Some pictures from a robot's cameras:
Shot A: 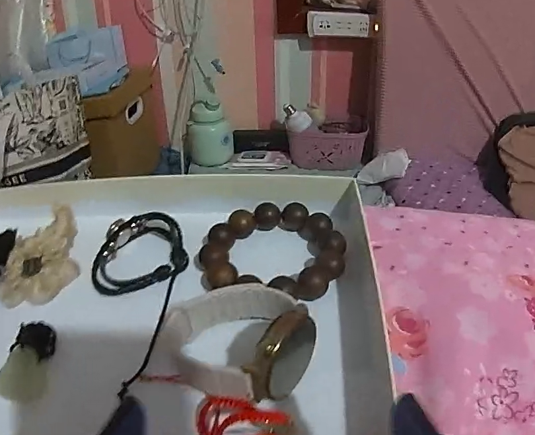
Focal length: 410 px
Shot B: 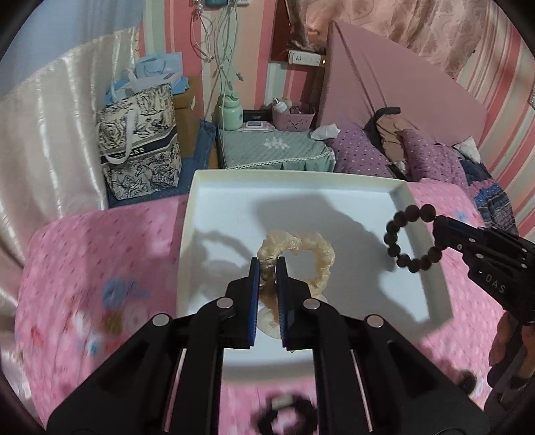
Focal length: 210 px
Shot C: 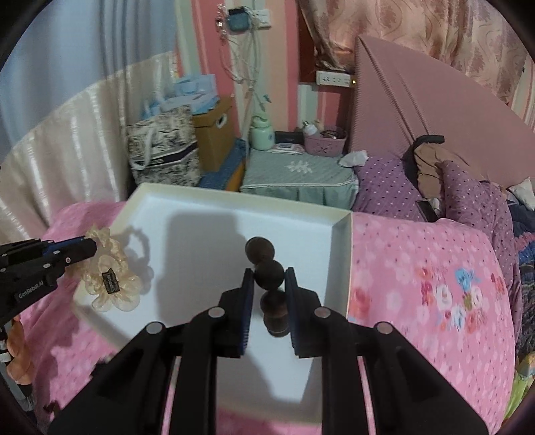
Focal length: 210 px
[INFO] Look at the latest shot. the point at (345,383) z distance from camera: 3.9 cm.
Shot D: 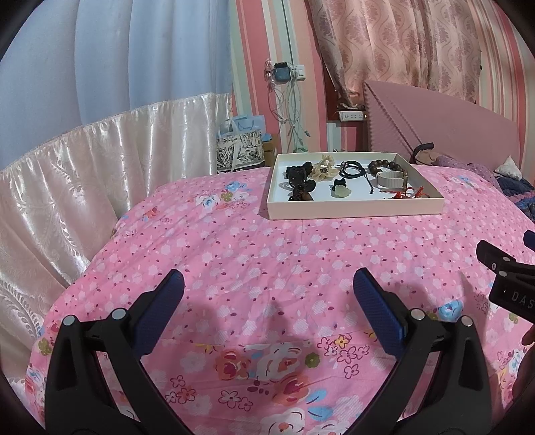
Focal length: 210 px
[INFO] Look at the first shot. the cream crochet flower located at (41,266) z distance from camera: 24.3 cm.
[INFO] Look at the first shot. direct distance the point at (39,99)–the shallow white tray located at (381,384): 68.0 cm.
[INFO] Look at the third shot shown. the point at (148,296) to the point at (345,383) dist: 24.8 cm.
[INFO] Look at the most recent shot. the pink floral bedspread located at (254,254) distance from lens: 27.5 cm.
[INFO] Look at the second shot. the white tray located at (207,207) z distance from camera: 25.2 cm.
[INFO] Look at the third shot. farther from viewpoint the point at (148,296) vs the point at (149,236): The point at (149,236).
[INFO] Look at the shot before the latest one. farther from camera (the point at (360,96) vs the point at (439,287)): The point at (360,96).
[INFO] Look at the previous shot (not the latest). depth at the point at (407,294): 18.7 cm.
